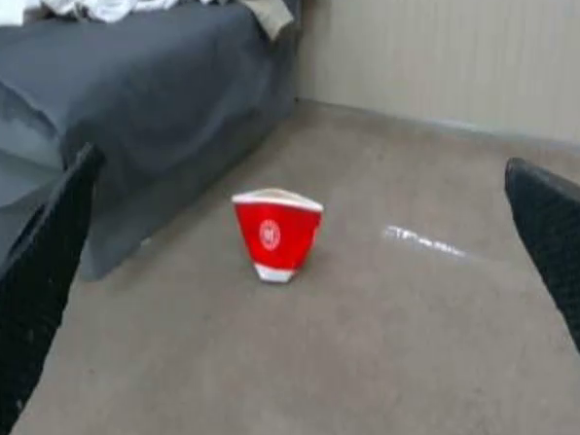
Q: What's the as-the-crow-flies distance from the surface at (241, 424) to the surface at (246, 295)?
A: 0.200 meters.
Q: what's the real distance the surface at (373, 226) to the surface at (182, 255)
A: 0.354 meters.
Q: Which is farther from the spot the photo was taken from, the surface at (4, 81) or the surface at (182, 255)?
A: The surface at (182, 255).
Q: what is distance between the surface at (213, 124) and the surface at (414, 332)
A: 0.477 meters.
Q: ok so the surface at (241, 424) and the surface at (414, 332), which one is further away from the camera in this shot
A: The surface at (414, 332).
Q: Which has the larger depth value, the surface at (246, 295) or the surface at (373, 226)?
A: The surface at (373, 226).
